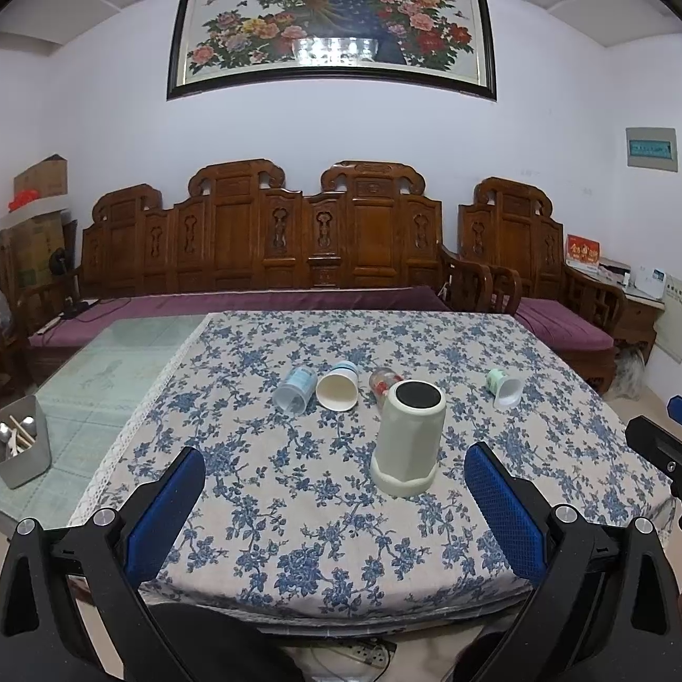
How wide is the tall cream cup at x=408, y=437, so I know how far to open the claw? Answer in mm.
76

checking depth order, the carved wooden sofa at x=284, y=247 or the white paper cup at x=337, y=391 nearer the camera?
white paper cup

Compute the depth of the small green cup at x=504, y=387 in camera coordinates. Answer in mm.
539

